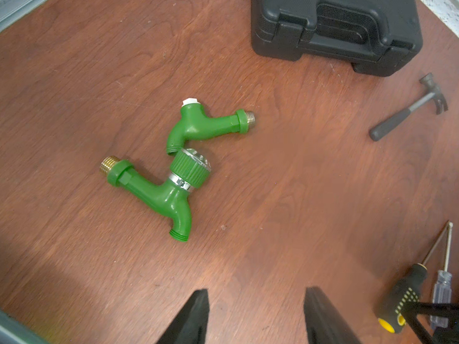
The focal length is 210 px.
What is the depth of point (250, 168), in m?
0.265
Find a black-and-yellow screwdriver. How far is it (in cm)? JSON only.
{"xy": [405, 292], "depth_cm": 26.2}
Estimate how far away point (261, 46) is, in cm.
27.8
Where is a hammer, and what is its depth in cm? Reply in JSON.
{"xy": [390, 123], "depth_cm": 32.2}
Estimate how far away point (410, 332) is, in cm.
27.9
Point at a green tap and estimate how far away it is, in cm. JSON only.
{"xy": [195, 127], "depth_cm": 23.6}
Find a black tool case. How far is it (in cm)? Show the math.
Position in the image: (355, 24)
Edges: (251, 30), (420, 30)
Apparent span = 420 - 251 = 169 px
Physical span ≈ 23.2 cm
Depth = focal length × physical span / apparent span = 210 × 23.2 / 169 = 28.8 cm
